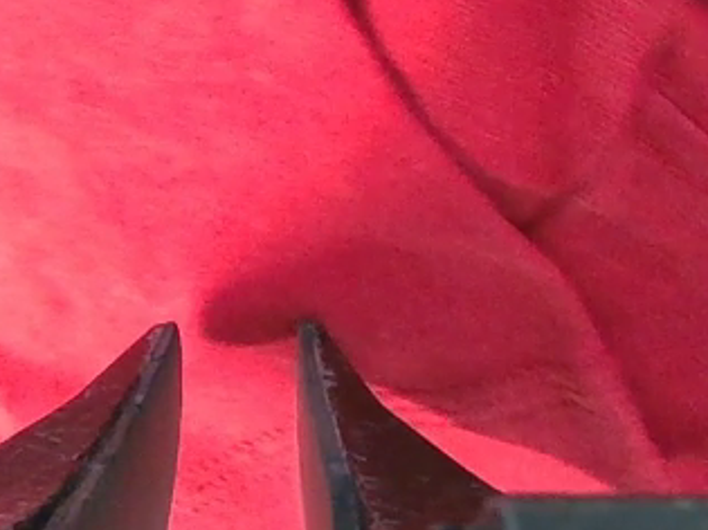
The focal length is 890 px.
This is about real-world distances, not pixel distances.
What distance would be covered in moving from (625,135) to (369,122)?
0.104ft

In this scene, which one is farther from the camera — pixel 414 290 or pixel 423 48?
pixel 414 290

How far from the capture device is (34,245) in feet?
0.510

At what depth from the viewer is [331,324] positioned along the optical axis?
14.1 cm

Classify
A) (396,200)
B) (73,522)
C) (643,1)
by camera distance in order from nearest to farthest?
(73,522), (643,1), (396,200)

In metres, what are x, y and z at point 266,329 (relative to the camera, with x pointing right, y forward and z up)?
(-0.015, 0.146, -0.010)

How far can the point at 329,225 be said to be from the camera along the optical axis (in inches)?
5.11

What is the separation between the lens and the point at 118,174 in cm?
13.9

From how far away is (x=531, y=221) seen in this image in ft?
0.398

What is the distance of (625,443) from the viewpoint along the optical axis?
137 mm

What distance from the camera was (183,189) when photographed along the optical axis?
135mm

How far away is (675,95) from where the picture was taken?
106 millimetres

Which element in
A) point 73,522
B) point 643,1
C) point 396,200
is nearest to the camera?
point 73,522

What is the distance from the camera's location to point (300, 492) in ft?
0.495

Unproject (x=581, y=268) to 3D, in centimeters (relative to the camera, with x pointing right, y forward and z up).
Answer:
(3.1, 12.4, 0.0)

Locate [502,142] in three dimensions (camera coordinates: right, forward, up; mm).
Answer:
(19, 116, 16)

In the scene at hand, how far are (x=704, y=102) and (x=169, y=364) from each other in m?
0.080

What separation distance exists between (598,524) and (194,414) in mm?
131

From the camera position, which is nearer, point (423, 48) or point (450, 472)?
point (450, 472)

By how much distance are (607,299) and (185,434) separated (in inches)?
3.12

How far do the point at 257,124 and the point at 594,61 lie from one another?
46 mm

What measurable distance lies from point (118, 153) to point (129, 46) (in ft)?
0.062
